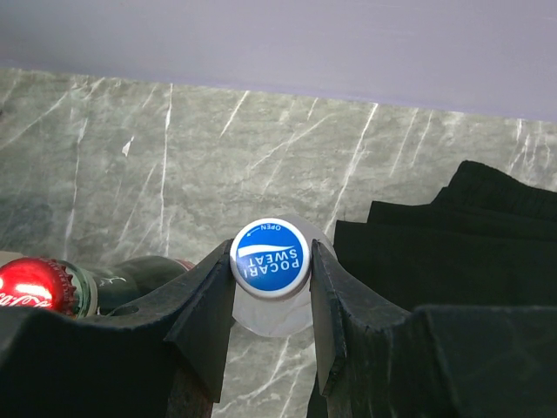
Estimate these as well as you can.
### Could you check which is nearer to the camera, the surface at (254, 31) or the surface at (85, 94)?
the surface at (254, 31)

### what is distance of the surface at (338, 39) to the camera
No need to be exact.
roughly 13 inches

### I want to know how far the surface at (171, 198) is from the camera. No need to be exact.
roughly 14 inches

